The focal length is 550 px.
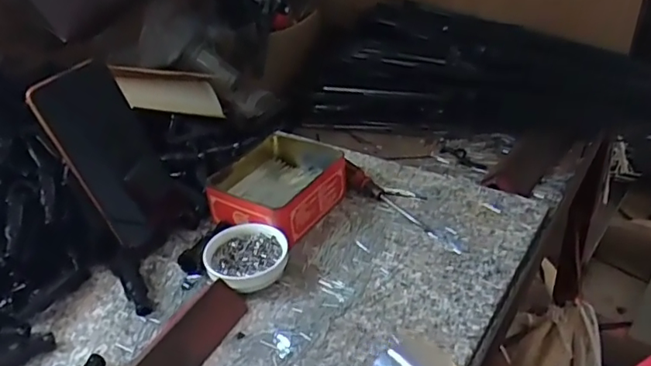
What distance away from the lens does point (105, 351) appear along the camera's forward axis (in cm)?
43.3

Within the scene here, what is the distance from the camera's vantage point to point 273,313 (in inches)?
17.84

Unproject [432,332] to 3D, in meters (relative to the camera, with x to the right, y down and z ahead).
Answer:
(0.084, 0.117, 0.427)

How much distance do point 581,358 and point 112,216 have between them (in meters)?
0.753

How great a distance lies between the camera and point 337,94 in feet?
2.657

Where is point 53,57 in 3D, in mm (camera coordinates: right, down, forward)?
(-326, -150, 656)

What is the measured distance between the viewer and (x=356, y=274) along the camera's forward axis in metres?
0.489

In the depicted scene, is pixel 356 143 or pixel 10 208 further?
pixel 356 143

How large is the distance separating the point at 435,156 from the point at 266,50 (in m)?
0.299

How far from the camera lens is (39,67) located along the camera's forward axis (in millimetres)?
662

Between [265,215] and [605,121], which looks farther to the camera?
[605,121]

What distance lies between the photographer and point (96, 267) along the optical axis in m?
0.518

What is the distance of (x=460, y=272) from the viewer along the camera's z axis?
0.481 m

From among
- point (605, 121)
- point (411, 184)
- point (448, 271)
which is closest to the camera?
point (448, 271)

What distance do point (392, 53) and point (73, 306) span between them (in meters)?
0.557

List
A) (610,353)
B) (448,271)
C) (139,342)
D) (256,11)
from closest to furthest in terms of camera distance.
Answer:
(139,342)
(448,271)
(256,11)
(610,353)

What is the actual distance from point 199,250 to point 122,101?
16.0 cm

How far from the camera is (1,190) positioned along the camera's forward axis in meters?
0.512

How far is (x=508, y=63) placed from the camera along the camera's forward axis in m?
0.735

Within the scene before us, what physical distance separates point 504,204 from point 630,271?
1237 mm

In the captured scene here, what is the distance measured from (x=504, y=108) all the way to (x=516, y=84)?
0.032 meters

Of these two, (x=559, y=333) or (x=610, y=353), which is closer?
(x=559, y=333)

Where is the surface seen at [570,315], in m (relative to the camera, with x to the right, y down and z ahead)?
(0.394, 0.212, 0.878)
